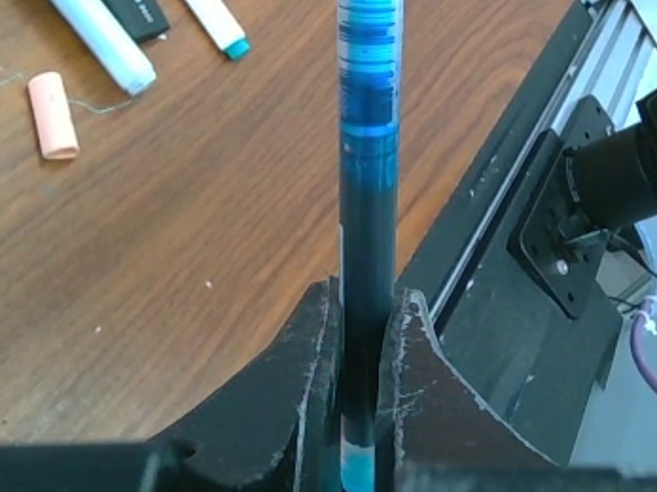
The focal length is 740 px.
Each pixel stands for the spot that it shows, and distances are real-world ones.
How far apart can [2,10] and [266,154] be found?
121 millimetres

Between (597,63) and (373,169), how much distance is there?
56.7cm

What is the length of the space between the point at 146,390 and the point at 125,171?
8.4cm

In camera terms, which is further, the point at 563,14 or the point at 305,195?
the point at 563,14

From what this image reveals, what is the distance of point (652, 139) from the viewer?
435 millimetres

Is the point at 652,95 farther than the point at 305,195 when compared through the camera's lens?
Yes

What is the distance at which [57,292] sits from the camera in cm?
26.8

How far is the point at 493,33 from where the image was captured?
514mm

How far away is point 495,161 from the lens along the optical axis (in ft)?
1.531

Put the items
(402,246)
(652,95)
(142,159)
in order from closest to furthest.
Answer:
(142,159), (402,246), (652,95)

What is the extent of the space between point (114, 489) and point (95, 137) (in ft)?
0.902

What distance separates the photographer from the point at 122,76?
0.289 meters

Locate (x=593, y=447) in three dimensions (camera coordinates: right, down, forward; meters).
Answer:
(0.157, 0.119, 0.433)

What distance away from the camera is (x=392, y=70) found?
0.332 ft

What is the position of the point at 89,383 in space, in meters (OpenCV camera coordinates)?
(-0.081, 0.046, 0.266)

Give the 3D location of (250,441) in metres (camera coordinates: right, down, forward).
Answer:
(-0.008, 0.020, 0.078)

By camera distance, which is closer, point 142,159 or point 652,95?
point 142,159

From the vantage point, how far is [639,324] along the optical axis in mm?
501

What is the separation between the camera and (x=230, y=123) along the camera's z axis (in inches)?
13.25

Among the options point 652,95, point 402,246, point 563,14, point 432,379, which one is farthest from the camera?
point 563,14

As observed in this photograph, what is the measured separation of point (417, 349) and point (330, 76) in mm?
300

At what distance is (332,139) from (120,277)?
138mm

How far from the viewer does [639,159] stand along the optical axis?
1.466ft
